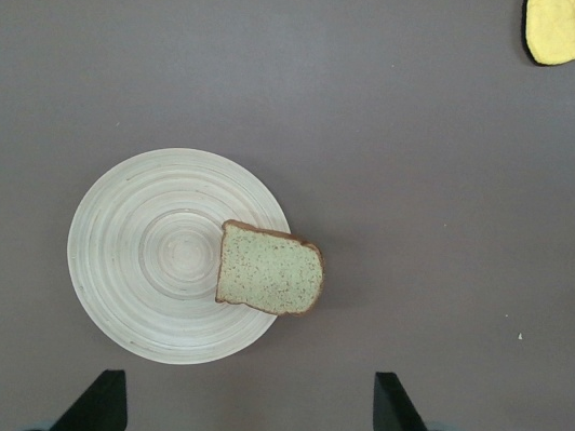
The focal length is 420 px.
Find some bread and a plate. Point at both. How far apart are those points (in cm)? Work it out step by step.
Bread: pixel (271, 270), depth ≈ 55.1 cm
Plate: pixel (144, 232), depth ≈ 57.4 cm
Difference in the image plane ≈ 18.2 cm
Depth difference = 57.4 − 55.1 = 2.3 cm
Straight-line distance = √(difference in the image plane² + depth difference²) = √(18.2² + 2.3²) = 18.3 cm
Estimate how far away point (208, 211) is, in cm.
57.1
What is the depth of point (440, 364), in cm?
65.4
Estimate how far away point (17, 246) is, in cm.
58.0
